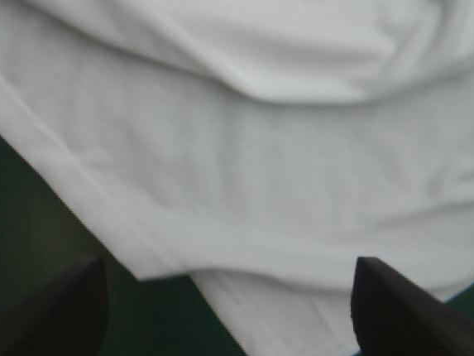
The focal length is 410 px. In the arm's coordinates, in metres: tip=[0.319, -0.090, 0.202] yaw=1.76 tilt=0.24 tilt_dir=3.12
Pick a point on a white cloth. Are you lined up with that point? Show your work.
White cloth: pixel (259, 198)
Where the gripper would land: (220, 204)
Offset right in the picture ≈ 0.023 m
Offset up in the picture ≈ 0.003 m
Picture right, in the arm's axes = (cos(yaw), sin(yaw)) = (cos(1.76), sin(1.76)) = (-0.188, 0.982)
Picture up, in the arm's axes = (-sin(yaw), cos(yaw)) = (-0.982, -0.188)
Move = offset right × picture right + offset up × picture up = 0.023 × (-0.188, 0.982) + 0.003 × (-0.982, -0.188) = (-0.007, 0.022) m
Goal = tip + move = (0.319, -0.090) + (-0.007, 0.022) = (0.312, -0.068) m
Length of the move = √((-0.007)² + 0.022²) = 0.023 m
Lined up (within 0.02 m)? 0.023 ≥ 0.02, so no
